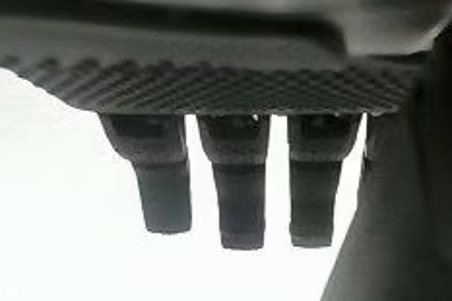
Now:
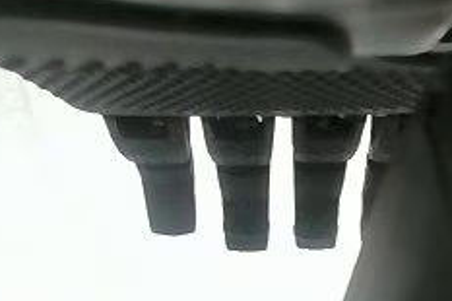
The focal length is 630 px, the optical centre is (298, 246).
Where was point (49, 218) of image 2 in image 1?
out of view
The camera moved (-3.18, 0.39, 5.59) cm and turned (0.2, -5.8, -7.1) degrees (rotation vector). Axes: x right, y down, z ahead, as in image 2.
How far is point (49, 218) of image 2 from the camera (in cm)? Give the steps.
Match in image 1: out of view, so can't triangulate
Depth ≈ 63.4 cm
